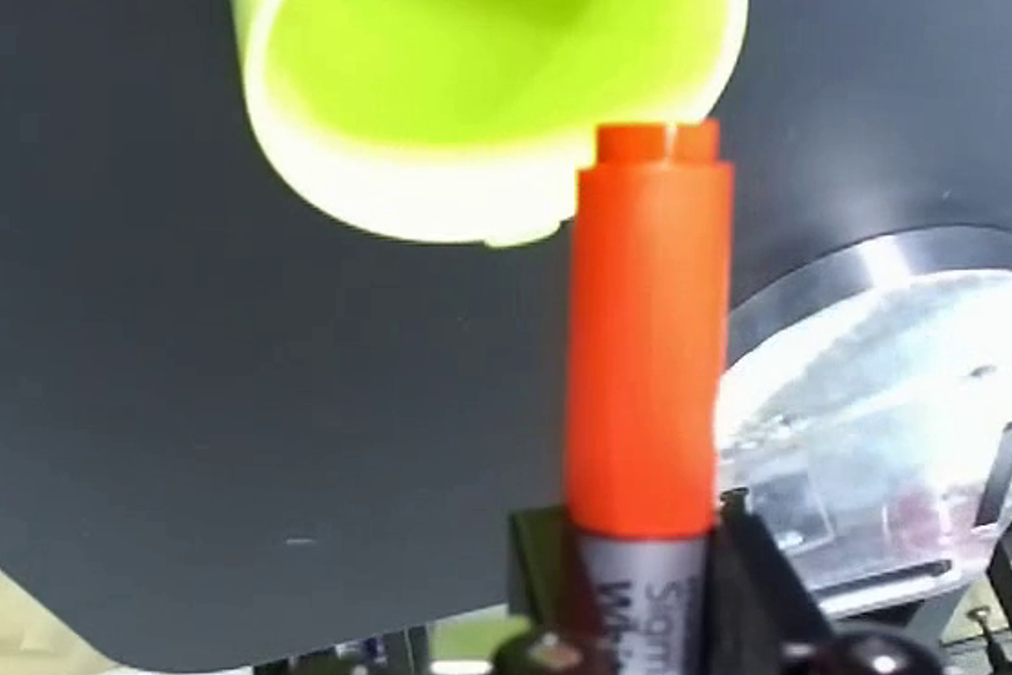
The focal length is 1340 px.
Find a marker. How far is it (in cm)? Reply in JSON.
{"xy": [655, 186], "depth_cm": 14.7}
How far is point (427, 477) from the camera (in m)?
0.52
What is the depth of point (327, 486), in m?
0.52
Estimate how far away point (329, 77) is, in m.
0.26
